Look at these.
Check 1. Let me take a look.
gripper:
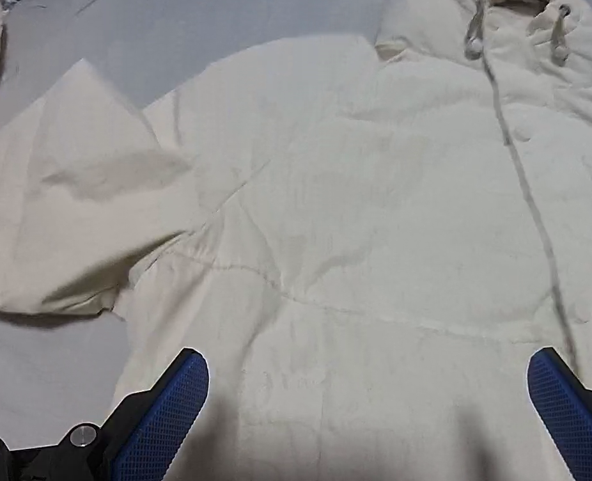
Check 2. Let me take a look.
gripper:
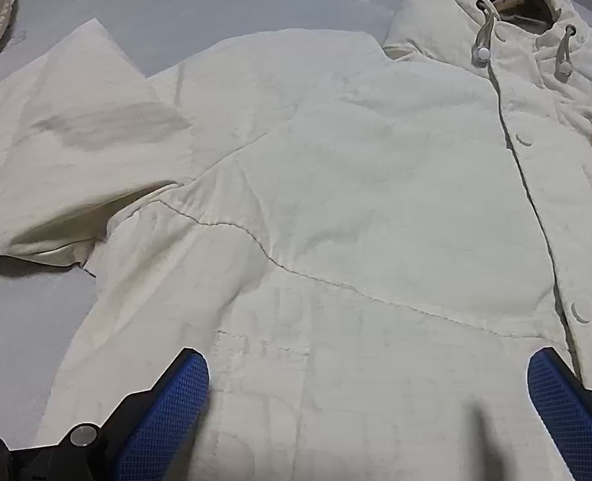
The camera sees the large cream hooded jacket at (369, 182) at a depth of 22.0 cm.
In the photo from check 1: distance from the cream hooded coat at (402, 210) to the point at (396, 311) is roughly 6.7 cm
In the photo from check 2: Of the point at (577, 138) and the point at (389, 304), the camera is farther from the point at (577, 138).
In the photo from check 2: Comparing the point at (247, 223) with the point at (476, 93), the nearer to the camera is the point at (247, 223).
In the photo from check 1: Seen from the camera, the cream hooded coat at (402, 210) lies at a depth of 22.8 cm.
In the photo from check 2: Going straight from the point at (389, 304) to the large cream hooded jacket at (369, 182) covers 7.9 cm.
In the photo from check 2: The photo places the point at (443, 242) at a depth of 19.9 cm.
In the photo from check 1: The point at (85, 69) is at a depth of 25.9 cm.
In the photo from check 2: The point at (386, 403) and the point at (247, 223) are 10.0 cm apart.
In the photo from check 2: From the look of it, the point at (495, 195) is 22.4 cm from the camera.
